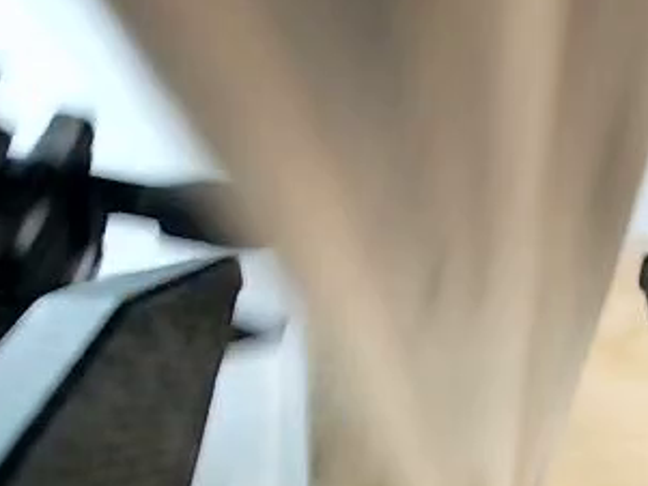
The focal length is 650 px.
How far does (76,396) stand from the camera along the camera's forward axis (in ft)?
0.21

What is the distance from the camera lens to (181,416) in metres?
0.09

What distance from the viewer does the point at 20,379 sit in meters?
0.07

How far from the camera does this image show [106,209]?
0.28 metres

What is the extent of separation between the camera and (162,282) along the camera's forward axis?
8.3 centimetres

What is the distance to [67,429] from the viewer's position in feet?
0.21

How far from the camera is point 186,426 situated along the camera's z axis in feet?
0.28
